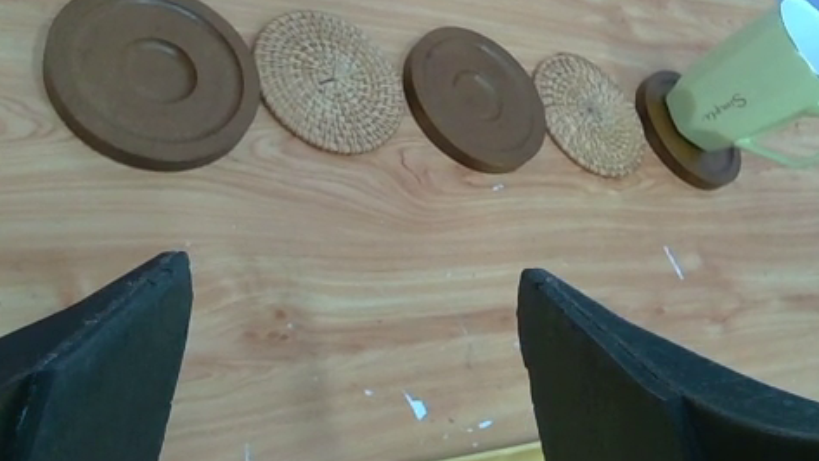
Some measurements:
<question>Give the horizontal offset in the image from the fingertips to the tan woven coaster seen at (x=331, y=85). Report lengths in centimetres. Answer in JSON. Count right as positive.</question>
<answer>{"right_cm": -1.9}</answer>
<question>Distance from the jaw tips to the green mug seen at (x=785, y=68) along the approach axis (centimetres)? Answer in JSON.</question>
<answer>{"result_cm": 28.7}</answer>
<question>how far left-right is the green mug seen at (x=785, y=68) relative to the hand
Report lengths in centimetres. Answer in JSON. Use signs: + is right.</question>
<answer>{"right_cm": 29.1}</answer>
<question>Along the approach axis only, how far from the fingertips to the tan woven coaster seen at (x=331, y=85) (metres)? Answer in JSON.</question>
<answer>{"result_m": 0.226}</answer>
